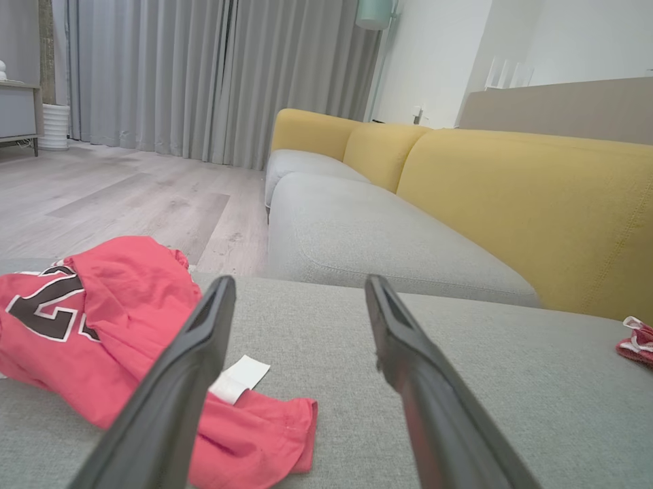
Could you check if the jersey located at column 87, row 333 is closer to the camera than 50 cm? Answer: yes
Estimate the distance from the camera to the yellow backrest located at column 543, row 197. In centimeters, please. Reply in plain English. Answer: That's 85.8 cm.
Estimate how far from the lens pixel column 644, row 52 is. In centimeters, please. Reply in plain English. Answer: It's roughly 120.4 cm from the lens.
